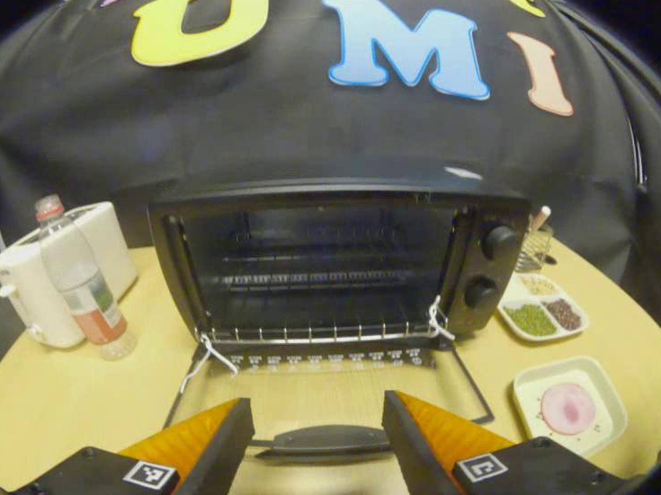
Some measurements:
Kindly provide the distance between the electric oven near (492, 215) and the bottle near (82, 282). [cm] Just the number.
40.8
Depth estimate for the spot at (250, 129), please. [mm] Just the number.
467
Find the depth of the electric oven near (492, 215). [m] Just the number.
0.222
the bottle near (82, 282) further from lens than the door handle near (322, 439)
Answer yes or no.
yes
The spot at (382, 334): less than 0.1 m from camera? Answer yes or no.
no
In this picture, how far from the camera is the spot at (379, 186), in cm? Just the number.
21.1
